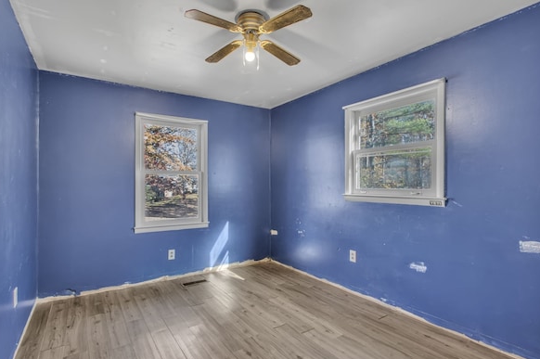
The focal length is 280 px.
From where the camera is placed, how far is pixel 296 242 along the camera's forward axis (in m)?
3.99

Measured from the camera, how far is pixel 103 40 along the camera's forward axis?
2320 mm

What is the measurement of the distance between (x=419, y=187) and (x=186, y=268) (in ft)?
9.66

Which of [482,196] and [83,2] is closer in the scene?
[83,2]

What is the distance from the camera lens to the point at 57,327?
233cm

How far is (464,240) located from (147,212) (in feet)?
11.0

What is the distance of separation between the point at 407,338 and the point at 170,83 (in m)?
3.52

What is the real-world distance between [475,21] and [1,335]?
383 cm

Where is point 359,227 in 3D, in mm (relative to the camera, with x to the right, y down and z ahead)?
(993, 538, 3114)

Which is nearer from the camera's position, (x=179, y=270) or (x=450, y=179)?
(x=450, y=179)

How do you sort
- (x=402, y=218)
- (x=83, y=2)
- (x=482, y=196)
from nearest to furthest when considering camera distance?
(x=83, y=2) < (x=482, y=196) < (x=402, y=218)

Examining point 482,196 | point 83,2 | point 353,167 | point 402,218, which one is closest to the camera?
point 83,2

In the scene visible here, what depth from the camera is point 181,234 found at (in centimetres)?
366

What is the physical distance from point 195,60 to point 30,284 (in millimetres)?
2566

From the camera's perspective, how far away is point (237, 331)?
230cm

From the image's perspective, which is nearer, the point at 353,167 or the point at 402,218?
the point at 402,218

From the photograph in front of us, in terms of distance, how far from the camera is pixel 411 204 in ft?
8.60

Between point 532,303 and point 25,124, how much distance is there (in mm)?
4076

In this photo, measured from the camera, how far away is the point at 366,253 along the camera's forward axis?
302 cm

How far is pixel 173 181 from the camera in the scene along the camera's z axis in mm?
3715

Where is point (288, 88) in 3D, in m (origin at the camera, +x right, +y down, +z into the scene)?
(0.23, -1.17, 3.61)

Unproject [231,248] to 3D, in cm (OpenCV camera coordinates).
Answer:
(-57, 102, 408)

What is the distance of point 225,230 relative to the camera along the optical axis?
403 cm
